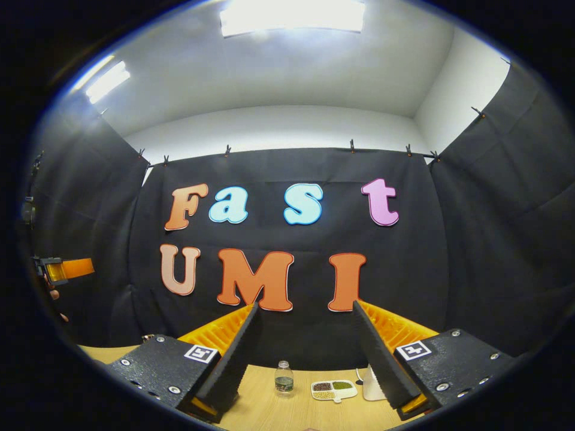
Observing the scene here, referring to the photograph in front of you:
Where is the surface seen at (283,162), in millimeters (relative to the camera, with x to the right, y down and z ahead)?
(-26, -333, 1055)

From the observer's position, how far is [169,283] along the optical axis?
78.8cm

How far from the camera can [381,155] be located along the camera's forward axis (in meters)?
1.000

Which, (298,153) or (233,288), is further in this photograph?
(298,153)

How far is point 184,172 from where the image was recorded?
3.635ft

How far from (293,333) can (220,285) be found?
406 mm

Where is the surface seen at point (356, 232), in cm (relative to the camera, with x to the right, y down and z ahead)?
(29.7, 7.9, 81.6)

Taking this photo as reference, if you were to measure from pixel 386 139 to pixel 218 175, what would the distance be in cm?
153.2

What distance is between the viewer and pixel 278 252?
0.821m

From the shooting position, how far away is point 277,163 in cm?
105.9

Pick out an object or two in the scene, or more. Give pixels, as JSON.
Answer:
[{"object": "bottle", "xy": [283, 379]}]

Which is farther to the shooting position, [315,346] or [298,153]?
[298,153]

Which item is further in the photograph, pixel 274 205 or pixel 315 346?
pixel 274 205

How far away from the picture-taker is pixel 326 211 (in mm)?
877

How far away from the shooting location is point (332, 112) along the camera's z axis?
5.906 feet

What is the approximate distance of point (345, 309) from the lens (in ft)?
2.252

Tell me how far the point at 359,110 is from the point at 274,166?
5.014 feet

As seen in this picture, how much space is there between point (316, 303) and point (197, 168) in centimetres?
110.0
